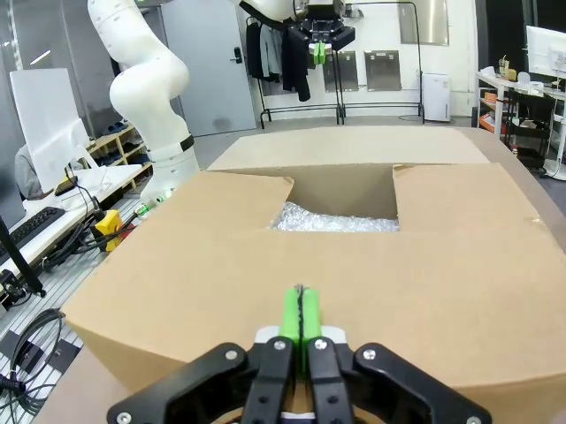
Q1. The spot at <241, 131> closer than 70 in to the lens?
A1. no

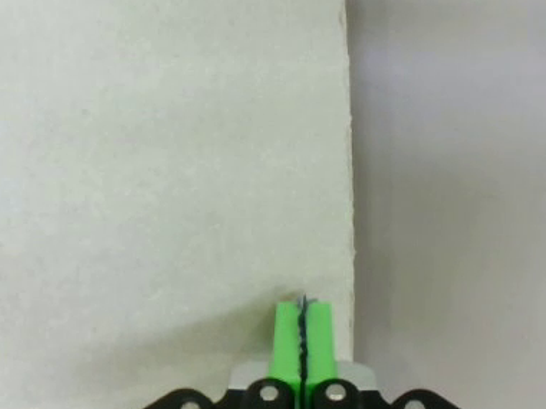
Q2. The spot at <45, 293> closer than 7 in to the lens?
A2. yes

